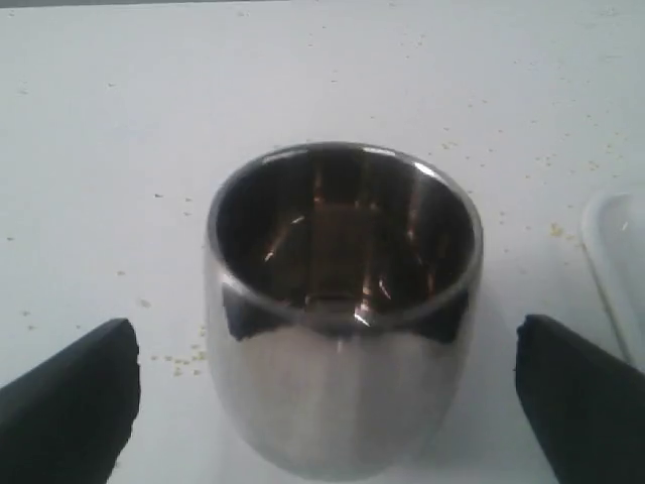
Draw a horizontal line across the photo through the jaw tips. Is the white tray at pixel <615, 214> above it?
Yes.
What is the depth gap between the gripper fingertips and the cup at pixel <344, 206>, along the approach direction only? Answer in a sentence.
The approach-axis offset between the TCP and the cup at pixel <344, 206> is 6.5 centimeters.
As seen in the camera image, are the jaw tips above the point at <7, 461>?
Yes.
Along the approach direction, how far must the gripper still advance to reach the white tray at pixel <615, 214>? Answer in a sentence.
Only counting the approach direction, the white tray at pixel <615, 214> is forward of the fingertip plane by 11.2 centimeters.
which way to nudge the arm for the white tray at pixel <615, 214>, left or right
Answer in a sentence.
The white tray at pixel <615, 214> lies to the gripper's right.
